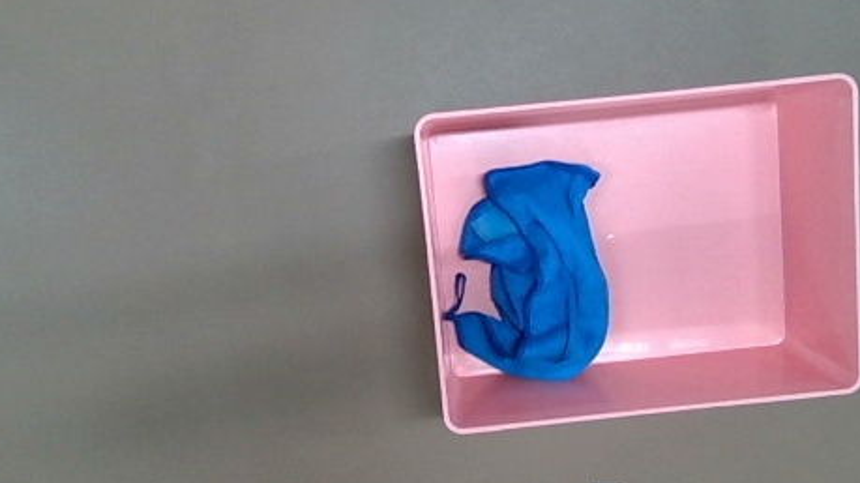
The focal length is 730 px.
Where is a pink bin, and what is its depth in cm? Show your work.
Location: (722, 206)
Edges: (432, 275), (859, 233)
Size in pixels = √((859 - 432)² + (275 - 233)²) = 429 px
True size ≈ 33.7 cm
Distance = focal length · true size / size in pixels = 730 · 33.7 / 429 = 57.3 cm
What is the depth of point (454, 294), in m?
0.636
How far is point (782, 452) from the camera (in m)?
0.661
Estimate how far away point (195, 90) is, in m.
0.616
